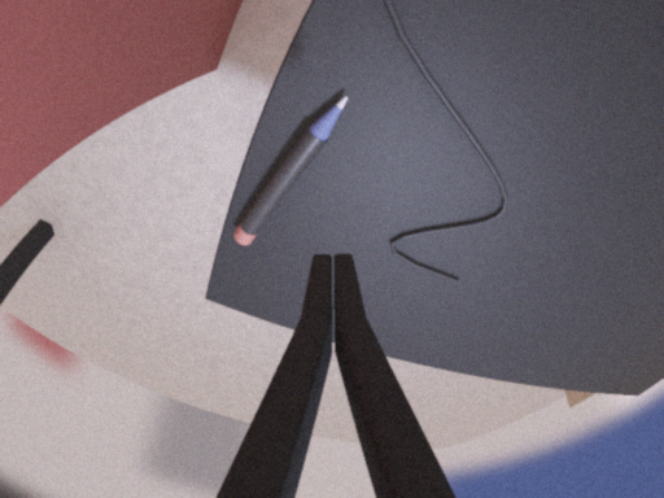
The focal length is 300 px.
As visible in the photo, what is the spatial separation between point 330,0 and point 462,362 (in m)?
0.457

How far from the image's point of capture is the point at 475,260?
0.267m

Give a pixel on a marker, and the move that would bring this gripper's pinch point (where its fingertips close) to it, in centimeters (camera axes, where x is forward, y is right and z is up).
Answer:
[287, 174], offset (10.1, -3.1, 6.0)

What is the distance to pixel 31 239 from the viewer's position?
1.313 meters

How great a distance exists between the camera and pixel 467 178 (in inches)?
8.35

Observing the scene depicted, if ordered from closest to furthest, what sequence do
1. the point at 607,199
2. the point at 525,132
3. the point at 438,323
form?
the point at 525,132
the point at 607,199
the point at 438,323

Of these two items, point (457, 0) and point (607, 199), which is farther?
point (607, 199)

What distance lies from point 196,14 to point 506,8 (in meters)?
0.770

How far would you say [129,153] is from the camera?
1.156m

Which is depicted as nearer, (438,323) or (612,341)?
(438,323)

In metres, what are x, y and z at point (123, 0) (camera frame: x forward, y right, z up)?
(0.295, -0.346, 0.413)

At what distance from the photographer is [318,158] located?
21.1 cm

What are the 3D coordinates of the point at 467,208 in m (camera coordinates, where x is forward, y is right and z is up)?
(0.230, 0.111, 0.033)

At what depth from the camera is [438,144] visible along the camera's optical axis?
0.197m

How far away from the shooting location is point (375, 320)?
335 mm

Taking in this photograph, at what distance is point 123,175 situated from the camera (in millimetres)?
1234

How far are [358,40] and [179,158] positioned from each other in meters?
1.265

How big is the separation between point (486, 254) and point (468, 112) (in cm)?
14.0
